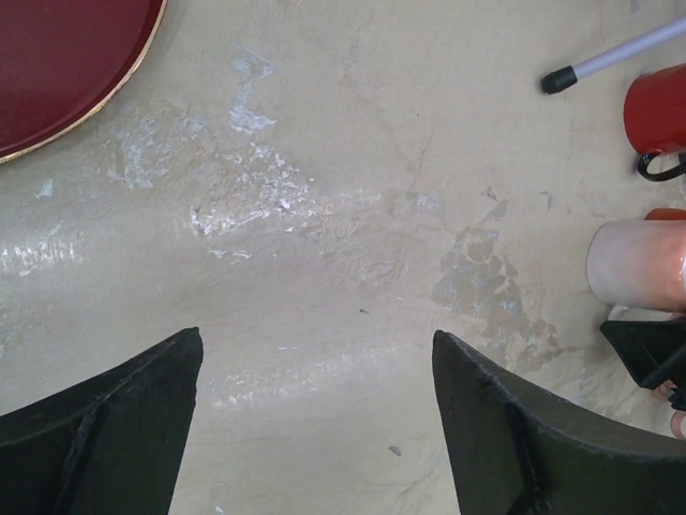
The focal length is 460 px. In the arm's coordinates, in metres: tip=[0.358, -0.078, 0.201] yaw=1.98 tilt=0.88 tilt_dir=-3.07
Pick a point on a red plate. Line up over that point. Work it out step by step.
Red plate: at (1, 70)
Going straight down, the gripper lands at: (223, 288)
Offset right in the picture ~ -0.127 m
Offset up in the picture ~ 0.128 m
Picture right, in the arm's axes = (cos(yaw), sin(yaw)) = (cos(1.98), sin(1.98)) = (-0.398, 0.917)
Picture up, in the arm's axes = (-sin(yaw), cos(yaw)) = (-0.917, -0.398)
Move = offset right * picture right + offset up * picture up = -0.127 * (-0.398, 0.917) + 0.128 * (-0.917, -0.398) = (-0.067, -0.167) m
New position = tip + move = (0.358, -0.078) + (-0.067, -0.167) = (0.291, -0.245) m
Distance to move = sqrt((-0.067)**2 + (-0.167)**2) = 0.180 m
Lined up already (within 0.02 m)? 0.180 >= 0.02, so no
